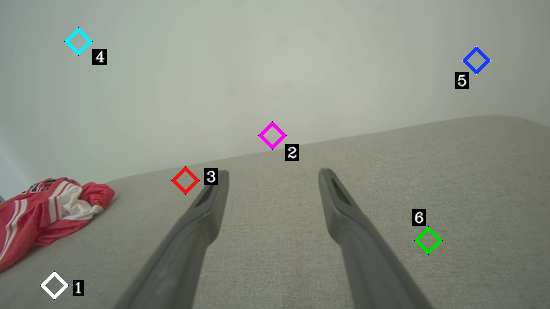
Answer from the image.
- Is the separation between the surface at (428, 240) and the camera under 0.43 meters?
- Yes.
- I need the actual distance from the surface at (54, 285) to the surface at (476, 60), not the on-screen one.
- It's about 0.901 meters.
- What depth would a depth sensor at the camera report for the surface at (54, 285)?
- About 0.285 meters.
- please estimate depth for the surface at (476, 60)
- The camera is 0.508 meters from the surface at (476, 60).
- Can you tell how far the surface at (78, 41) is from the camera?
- Roughly 0.669 meters.
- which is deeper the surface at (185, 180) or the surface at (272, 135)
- The surface at (272, 135) lies farther out.
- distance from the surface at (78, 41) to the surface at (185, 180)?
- ~0.591 meters
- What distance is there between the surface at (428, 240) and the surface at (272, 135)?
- I'd say 0.524 meters.
